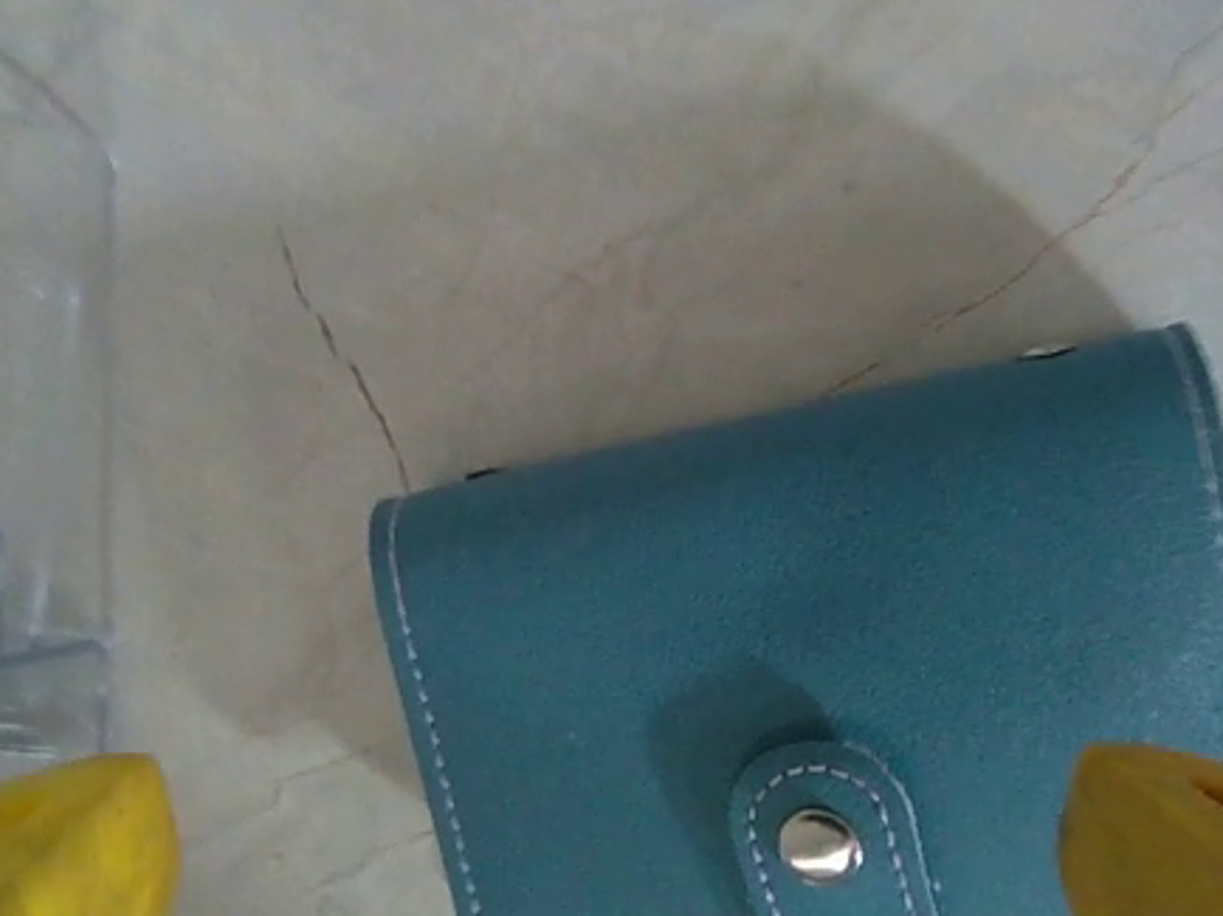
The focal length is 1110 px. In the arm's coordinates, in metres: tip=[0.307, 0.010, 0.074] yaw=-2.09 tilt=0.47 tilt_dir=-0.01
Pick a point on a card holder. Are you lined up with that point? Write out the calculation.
Card holder: at (838, 593)
Where the gripper would land: (699, 664)
Offset right in the picture ≈ 0.016 m
Offset up in the picture ≈ 0.009 m
Picture right, in the arm's axes = (cos(yaw), sin(yaw)) = (cos(-2.09), sin(-2.09)) = (-0.496, -0.868)
Picture up, in the arm's axes = (-sin(yaw), cos(yaw)) = (0.868, -0.496)
Move = offset right × picture right + offset up × picture up = 0.016 × (-0.496, -0.868) + 0.009 × (0.868, -0.496) = (0.000, -0.018) m
Target = tip + move = (0.307, 0.010) + (0.000, -0.018) = (0.307, -0.008) m
Distance to move = √(0.000² + (-0.018)²) = 0.018 m
Lined up (within 0.02 m)? 0.018 < 0.02, so yes
